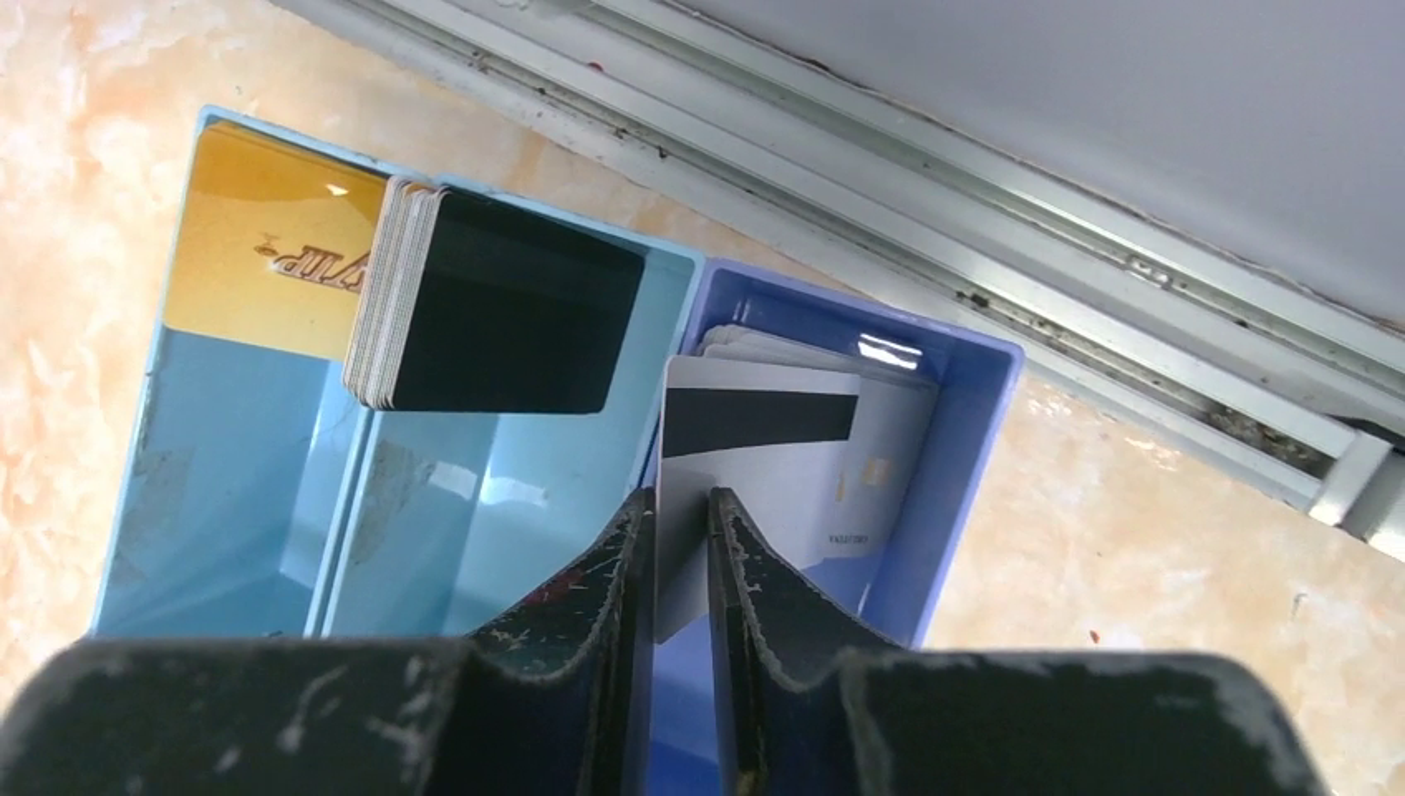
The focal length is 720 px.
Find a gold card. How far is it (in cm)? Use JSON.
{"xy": [280, 214], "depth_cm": 19.3}
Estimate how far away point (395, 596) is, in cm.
23.2
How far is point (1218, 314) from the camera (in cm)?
25.9
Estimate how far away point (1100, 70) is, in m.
0.24
